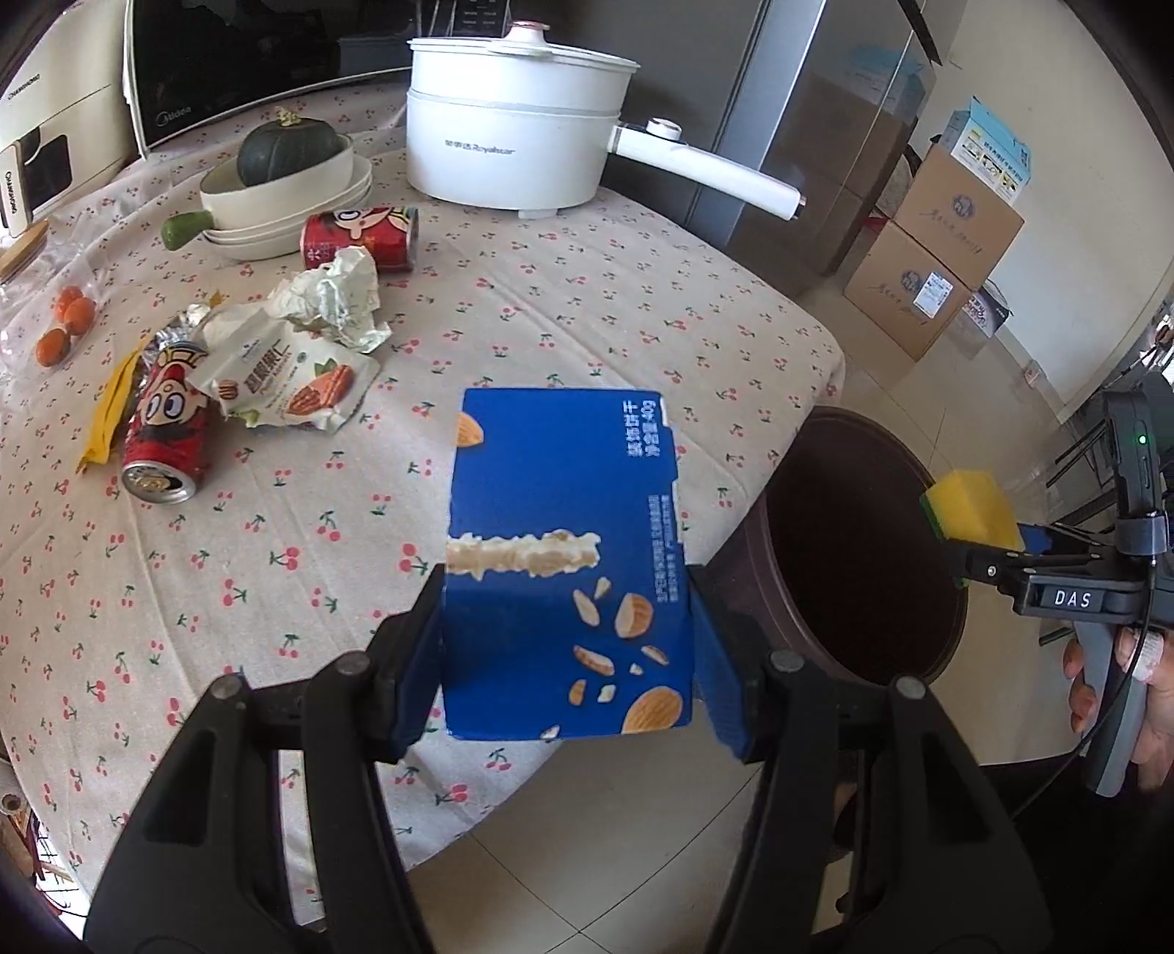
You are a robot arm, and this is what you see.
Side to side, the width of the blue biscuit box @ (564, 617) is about 5.5 cm.
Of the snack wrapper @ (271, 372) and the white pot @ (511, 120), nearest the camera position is the snack wrapper.
